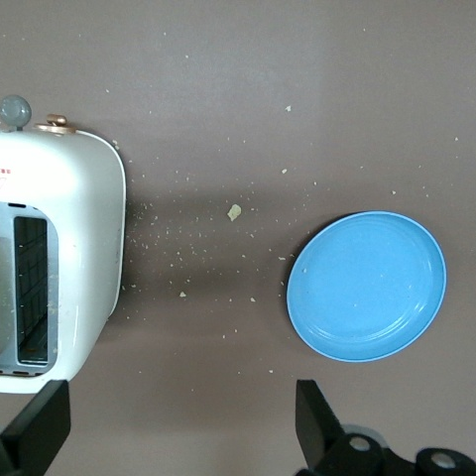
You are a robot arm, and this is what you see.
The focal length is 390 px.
If the blue plate at pixel (367, 287) is the target, which direction of camera turn would correct the aim, right or left? Right
Which side of centre, left or right, is the only one the blue plate at pixel (367, 287) is absent from? Left
